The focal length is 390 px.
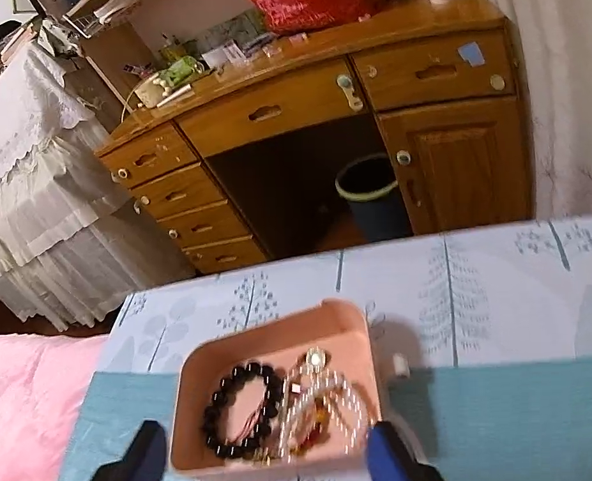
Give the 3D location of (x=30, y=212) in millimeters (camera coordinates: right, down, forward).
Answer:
(-1006, -161, 1258)

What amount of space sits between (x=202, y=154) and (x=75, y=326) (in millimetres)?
1360

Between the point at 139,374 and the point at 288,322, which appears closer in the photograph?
the point at 288,322

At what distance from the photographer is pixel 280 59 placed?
0.856 m

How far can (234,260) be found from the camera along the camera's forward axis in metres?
1.395

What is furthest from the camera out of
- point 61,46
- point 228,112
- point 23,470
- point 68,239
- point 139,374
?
point 68,239

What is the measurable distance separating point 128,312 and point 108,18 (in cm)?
91.0

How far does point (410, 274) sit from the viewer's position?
357mm

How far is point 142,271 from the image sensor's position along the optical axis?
136.5cm

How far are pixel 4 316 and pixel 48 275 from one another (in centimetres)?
183.7

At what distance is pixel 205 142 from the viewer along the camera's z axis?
103.1cm

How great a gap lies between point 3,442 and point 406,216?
1300mm

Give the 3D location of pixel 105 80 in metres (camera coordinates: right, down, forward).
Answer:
(-0.642, -0.599, 1.188)

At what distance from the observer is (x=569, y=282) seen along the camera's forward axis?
0.912 feet

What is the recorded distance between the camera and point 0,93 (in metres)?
1.132

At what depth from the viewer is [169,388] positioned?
38.3cm

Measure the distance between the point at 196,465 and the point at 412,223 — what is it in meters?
0.924

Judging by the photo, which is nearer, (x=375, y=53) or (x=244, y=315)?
(x=244, y=315)

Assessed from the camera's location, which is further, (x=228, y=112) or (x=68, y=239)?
(x=68, y=239)

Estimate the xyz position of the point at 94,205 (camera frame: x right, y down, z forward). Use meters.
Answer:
(-0.682, -0.148, 1.217)

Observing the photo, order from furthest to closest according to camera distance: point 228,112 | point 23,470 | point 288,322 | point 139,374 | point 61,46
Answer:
point 61,46 → point 228,112 → point 23,470 → point 139,374 → point 288,322

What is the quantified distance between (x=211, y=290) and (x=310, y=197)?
116.4cm

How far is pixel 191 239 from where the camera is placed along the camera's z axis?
1.357 m
